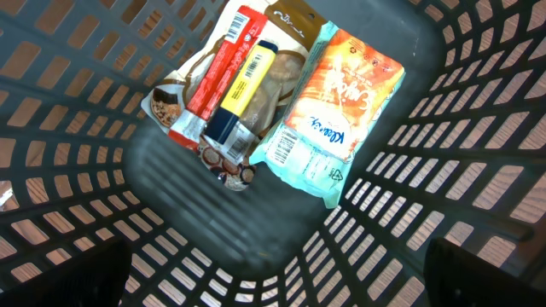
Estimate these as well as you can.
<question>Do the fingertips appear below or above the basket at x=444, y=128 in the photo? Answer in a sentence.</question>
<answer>In the photo, the fingertips are below the basket at x=444, y=128.</answer>
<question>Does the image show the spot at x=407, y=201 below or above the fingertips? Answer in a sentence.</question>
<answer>In the image, the spot at x=407, y=201 is above the fingertips.</answer>
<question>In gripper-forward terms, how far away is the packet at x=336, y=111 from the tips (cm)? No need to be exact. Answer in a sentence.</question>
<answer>Along the tool axis, the packet at x=336, y=111 sits beyond the tool tip by 11 centimetres.</answer>
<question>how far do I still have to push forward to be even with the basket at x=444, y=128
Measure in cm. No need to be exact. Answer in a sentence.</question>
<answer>Projected onto the approach axis, the distance from the fingertips to the basket at x=444, y=128 comes to 14 centimetres.</answer>
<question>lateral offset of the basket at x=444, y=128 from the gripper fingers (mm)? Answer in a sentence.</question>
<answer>The side-to-side move that centers the gripper on the basket at x=444, y=128 is 136 millimetres right.</answer>
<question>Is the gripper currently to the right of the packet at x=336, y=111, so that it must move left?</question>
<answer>No</answer>
